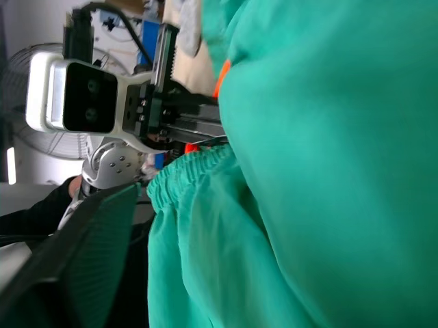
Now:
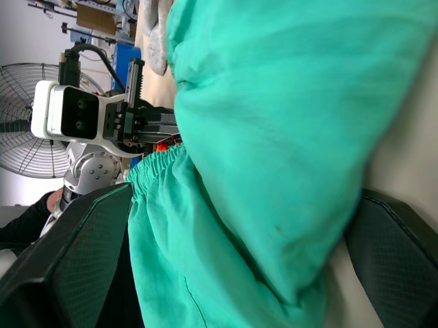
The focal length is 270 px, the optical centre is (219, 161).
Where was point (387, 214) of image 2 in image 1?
out of view
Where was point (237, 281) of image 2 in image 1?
out of view
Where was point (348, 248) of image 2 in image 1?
out of view
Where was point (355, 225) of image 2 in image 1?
out of view
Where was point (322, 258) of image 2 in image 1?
out of view
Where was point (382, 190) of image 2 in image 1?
out of view
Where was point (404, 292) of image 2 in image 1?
out of view
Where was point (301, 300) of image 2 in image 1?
out of view
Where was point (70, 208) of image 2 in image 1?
on the gripper
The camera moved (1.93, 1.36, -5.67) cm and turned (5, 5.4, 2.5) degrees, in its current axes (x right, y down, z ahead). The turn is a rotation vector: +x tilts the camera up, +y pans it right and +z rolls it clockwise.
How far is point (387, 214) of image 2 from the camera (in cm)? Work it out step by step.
In image 1: out of view, so can't triangulate
Depth by eye ≈ 6.9 cm
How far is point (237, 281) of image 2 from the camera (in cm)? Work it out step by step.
In image 1: out of view, so can't triangulate
Depth by eye ≈ 8.4 cm
